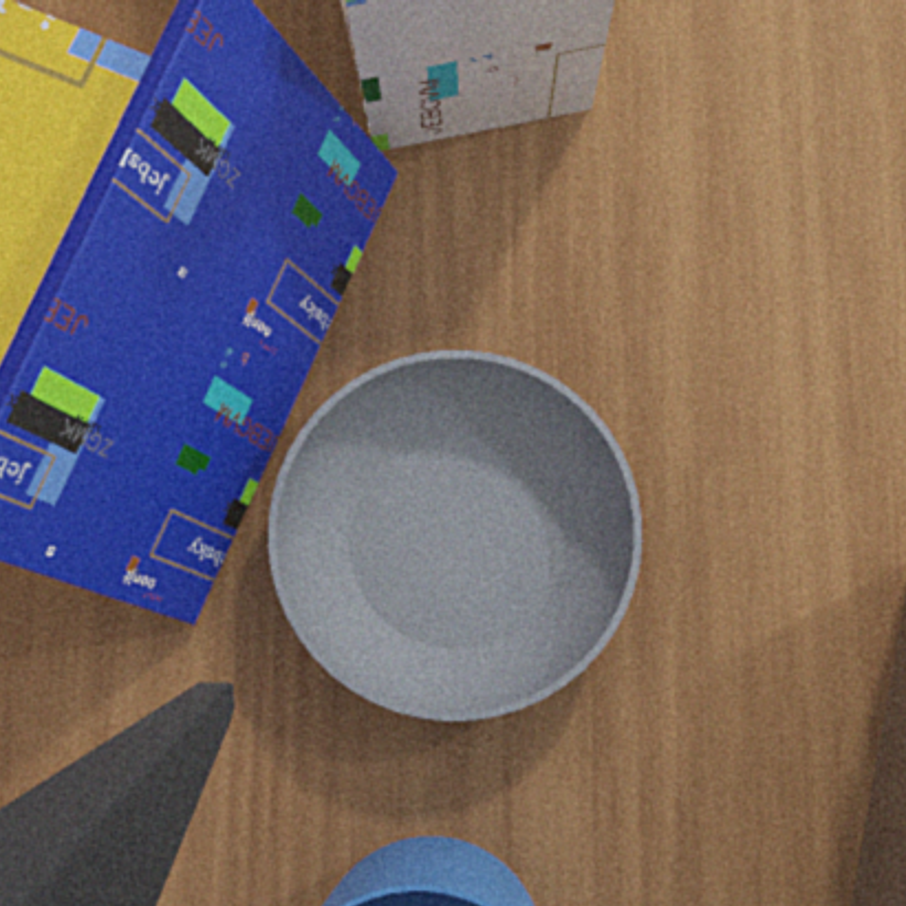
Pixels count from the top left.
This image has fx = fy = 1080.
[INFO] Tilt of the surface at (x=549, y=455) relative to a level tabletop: 32 degrees
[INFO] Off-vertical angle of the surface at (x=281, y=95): 28 degrees
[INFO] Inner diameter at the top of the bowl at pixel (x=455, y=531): 3.3 in
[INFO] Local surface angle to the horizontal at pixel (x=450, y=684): 42 degrees
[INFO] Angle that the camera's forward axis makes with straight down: 12 degrees
